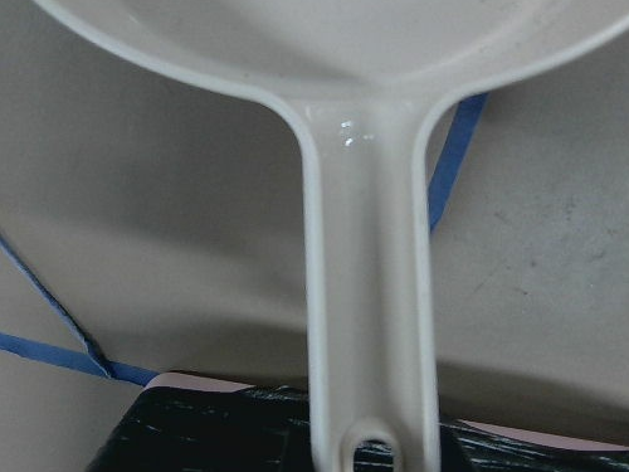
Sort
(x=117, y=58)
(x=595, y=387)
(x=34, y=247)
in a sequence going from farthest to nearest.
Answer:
(x=595, y=387) > (x=34, y=247) > (x=117, y=58)

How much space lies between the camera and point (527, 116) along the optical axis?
0.24 m

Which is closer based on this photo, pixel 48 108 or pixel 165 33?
pixel 165 33

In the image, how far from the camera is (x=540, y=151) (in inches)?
9.80

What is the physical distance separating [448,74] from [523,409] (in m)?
0.19

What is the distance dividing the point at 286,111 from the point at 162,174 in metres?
0.12

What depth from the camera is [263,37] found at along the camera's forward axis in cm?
16.6

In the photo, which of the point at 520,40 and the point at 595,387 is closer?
the point at 520,40

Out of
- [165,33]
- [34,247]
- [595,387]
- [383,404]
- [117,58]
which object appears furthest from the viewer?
[595,387]

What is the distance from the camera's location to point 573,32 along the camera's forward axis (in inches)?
6.33

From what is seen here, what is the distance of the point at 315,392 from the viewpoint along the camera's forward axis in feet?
0.47

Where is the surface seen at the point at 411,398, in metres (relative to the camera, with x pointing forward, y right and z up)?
(0.141, 0.024, -0.040)

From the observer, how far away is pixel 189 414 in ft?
0.78

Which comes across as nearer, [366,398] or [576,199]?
[366,398]

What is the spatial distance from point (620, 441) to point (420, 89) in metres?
0.23

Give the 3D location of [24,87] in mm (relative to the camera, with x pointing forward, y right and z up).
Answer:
(240, -117, 60)

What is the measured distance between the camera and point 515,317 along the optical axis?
0.884 feet

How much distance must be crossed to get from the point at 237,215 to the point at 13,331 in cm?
11.8

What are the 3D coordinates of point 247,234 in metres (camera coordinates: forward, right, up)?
(0.258, -0.030, 0.001)

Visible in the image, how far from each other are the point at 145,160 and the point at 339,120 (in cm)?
12.4

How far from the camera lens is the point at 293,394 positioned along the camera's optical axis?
0.852 ft

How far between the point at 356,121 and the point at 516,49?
51mm

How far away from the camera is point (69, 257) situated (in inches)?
10.21
